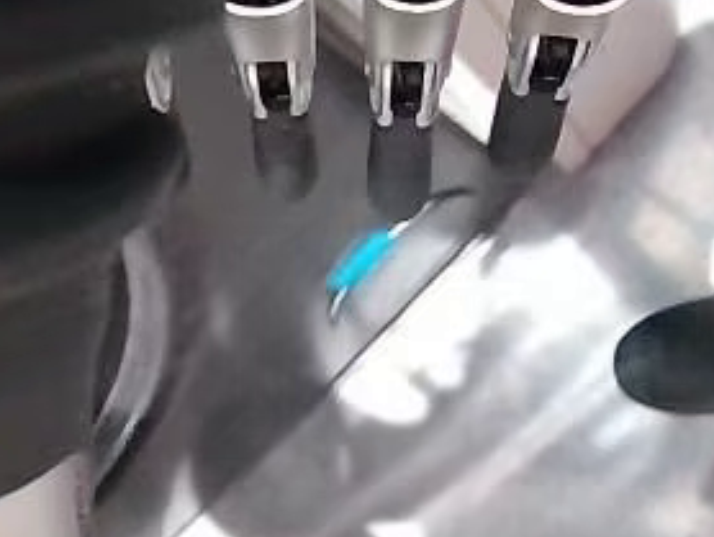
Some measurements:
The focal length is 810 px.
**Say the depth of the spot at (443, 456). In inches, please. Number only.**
23.3

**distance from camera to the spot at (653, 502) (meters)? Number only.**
0.544

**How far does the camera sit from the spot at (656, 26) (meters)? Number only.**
0.558

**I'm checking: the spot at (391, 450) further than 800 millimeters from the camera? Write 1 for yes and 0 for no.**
0

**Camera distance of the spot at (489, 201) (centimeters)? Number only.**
55.7

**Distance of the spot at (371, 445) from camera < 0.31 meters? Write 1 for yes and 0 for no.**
0

